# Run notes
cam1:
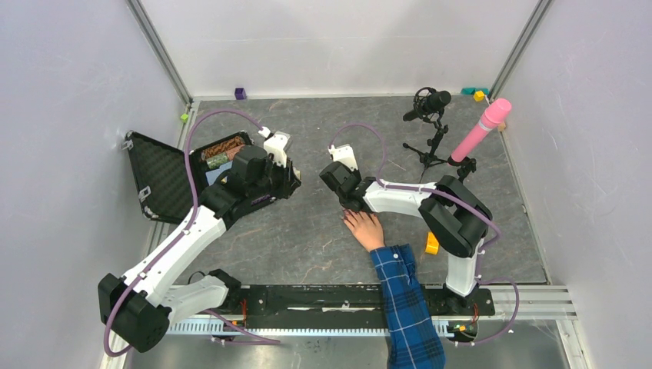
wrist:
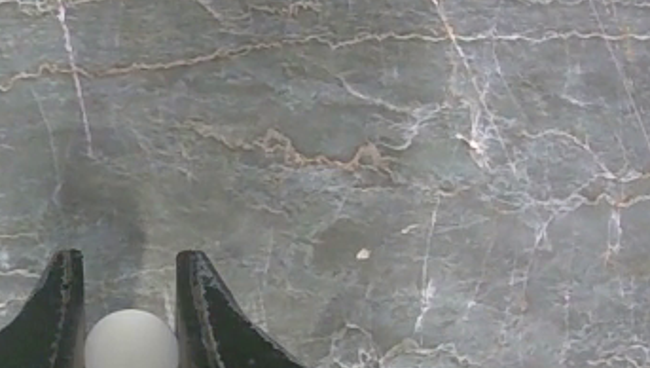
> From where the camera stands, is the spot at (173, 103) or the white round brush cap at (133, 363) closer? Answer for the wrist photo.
the white round brush cap at (133, 363)
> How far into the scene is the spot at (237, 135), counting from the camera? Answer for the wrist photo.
roughly 18.2 centimetres
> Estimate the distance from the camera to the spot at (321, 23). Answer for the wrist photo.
roughly 18.9 centimetres
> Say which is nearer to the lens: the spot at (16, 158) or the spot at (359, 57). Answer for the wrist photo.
the spot at (16, 158)
